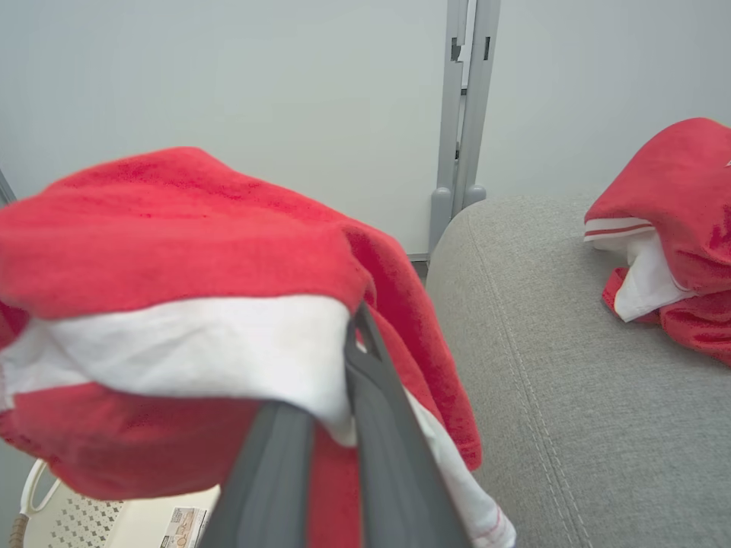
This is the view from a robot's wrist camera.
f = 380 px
### Distance of the surface at (216, 131) from camera < 400 millimetres?
No.

### What is the depth value of the surface at (645, 524)? [mm] Roughly is fine. Say it as you would aloud.
One hundred ninety-one millimetres.

### How far is the surface at (487, 423) away from the surface at (323, 112)? [mm] Roughly is fine. Say it as you would aloud.
Six hundred one millimetres.

### Checking: how far is the surface at (487, 423) from my camera right now? [mm] Roughly is fine. Say it as you would aloud.
Two hundred eighty-four millimetres.

### Can you measure the surface at (216, 131) to the surface at (645, 524)? [mm] Roughly is fine. Say it as you would aloud.
Seven hundred seventy-five millimetres.

### distance from the surface at (365, 108) to the surface at (458, 189)? [mm] Roughly is fine. Say it as you would aloud.
Two hundred forty-seven millimetres.

### What's the camera depth reading for the surface at (323, 112)? [mm] Roughly is fine. Say it as you would aloud.
Six hundred ninety millimetres.

